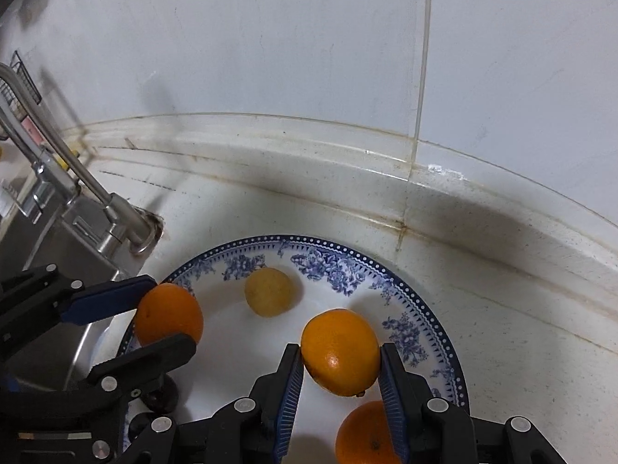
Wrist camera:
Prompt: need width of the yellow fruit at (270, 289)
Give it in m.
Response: 0.027

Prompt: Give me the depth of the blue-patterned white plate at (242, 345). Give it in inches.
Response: 6.1

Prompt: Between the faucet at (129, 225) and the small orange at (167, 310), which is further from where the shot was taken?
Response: faucet

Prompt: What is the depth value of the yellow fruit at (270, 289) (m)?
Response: 0.149

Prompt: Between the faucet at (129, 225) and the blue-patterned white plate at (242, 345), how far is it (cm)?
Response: 15.7

